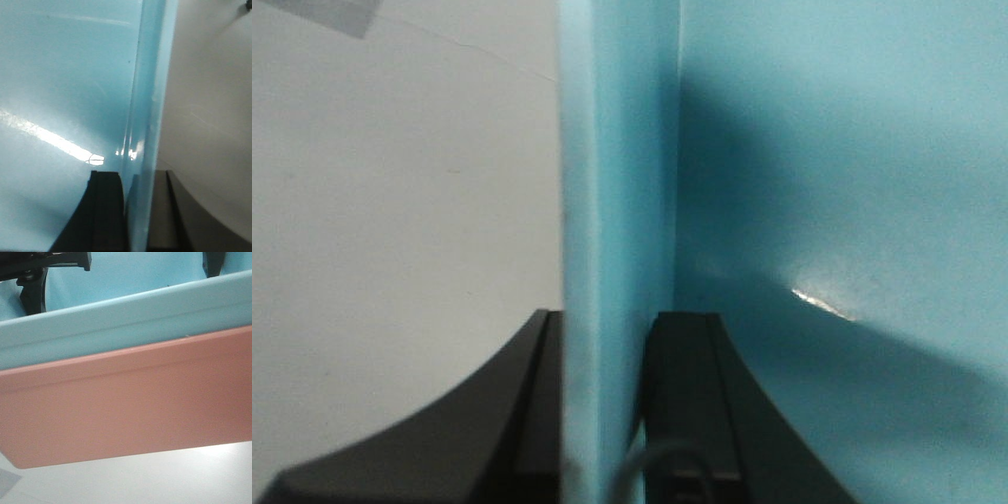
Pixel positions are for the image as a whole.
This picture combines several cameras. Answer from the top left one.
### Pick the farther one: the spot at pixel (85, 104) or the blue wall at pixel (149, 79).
the spot at pixel (85, 104)

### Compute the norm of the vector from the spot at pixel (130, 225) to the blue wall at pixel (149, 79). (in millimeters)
92 millimetres

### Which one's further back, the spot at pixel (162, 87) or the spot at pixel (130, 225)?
the spot at pixel (162, 87)

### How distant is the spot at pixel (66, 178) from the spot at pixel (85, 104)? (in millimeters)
58 millimetres

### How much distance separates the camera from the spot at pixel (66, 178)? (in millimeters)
196 millimetres

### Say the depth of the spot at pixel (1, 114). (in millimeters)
193 millimetres

